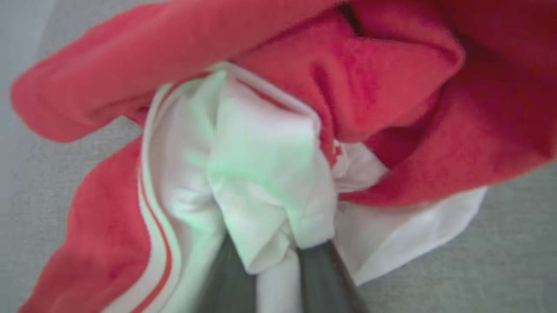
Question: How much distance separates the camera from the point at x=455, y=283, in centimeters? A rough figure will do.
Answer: 9 centimeters

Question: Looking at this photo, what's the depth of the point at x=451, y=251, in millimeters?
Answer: 94 millimeters

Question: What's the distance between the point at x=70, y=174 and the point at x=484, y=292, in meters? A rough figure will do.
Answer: 0.24 meters

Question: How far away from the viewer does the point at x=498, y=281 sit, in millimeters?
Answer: 89 millimeters

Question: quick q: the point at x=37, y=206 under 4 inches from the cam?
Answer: nope

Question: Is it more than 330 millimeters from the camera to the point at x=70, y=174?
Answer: nope

